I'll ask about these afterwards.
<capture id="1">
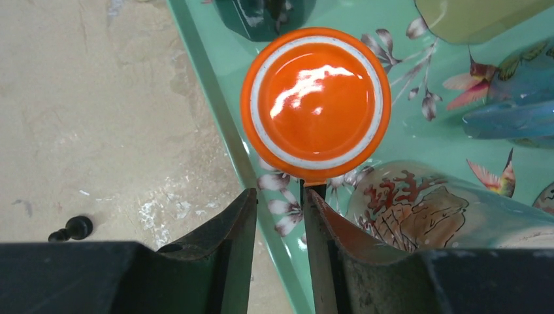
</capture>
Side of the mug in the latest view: right.
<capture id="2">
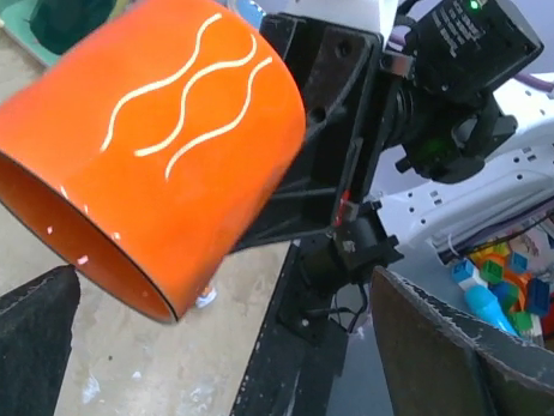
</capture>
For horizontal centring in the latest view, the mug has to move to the right.
